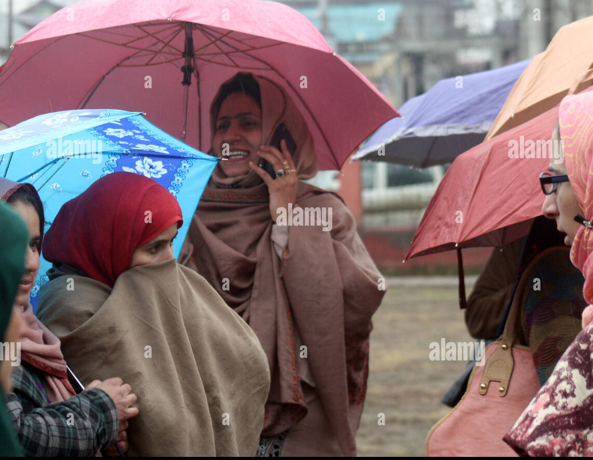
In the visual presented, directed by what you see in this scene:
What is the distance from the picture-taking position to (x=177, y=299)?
222 cm

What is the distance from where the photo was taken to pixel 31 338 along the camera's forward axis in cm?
187

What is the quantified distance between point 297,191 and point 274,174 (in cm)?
11

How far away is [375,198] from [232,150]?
13.5 meters

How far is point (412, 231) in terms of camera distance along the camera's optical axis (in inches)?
633

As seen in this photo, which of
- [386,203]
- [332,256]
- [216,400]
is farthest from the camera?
[386,203]

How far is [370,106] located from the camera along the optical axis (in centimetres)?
310

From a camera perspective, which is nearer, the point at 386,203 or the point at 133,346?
the point at 133,346

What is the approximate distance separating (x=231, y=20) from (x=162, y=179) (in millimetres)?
609

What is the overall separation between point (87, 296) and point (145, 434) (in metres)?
0.41

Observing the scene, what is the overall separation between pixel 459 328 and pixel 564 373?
795cm

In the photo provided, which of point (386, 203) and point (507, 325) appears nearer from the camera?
point (507, 325)

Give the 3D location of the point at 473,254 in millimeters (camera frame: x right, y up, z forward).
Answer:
(3294, -455, 14212)

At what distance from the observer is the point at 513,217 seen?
2367 millimetres

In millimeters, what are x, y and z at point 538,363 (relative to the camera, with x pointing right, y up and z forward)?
(784, -431, 2457)

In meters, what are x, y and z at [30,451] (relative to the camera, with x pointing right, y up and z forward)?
(-0.60, -0.50, 1.73)

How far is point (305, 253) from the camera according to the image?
2.90 meters

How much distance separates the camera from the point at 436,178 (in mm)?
16005

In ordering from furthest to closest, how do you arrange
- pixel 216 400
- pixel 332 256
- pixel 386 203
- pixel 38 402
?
pixel 386 203 → pixel 332 256 → pixel 216 400 → pixel 38 402

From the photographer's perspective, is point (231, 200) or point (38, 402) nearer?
point (38, 402)

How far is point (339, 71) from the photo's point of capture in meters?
3.00

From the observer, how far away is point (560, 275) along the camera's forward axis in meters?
2.58

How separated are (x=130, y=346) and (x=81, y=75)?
1528mm
